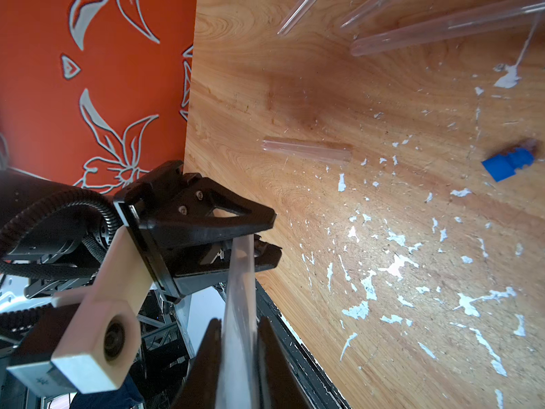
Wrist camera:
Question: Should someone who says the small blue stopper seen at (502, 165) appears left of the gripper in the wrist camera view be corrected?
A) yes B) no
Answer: A

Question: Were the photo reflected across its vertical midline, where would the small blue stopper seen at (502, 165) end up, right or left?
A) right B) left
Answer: B

